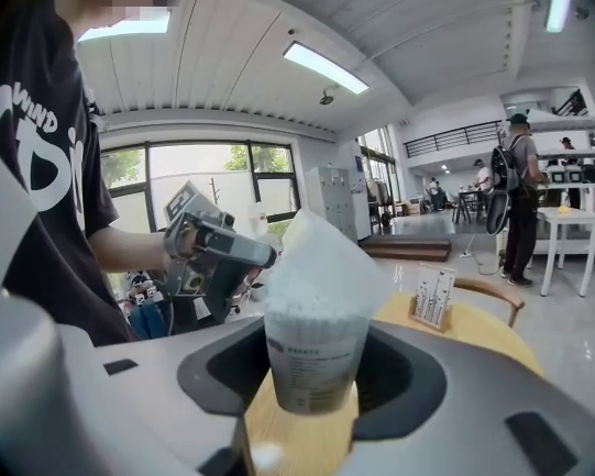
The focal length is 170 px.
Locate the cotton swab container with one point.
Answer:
(307, 341)

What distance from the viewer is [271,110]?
246.0cm

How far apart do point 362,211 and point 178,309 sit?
366.7cm

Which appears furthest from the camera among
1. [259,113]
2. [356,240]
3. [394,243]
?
[356,240]

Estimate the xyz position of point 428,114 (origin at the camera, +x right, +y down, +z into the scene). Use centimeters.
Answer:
(486.2, -471.5, 427.4)

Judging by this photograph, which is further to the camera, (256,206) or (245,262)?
(256,206)

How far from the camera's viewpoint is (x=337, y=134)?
3676mm

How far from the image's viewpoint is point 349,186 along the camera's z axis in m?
3.36

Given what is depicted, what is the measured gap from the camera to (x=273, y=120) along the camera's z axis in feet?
8.84

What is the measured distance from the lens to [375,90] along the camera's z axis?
2043 mm

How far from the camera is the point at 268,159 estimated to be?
3153 millimetres

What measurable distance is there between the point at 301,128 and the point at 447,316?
3787 mm

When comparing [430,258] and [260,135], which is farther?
[260,135]

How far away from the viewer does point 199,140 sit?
2364 mm

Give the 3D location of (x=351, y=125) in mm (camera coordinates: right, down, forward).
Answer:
(1210, -2607, 3273)

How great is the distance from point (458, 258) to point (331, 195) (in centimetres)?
246.3

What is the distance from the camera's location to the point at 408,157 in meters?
5.63

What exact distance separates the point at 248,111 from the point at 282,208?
6.272 ft
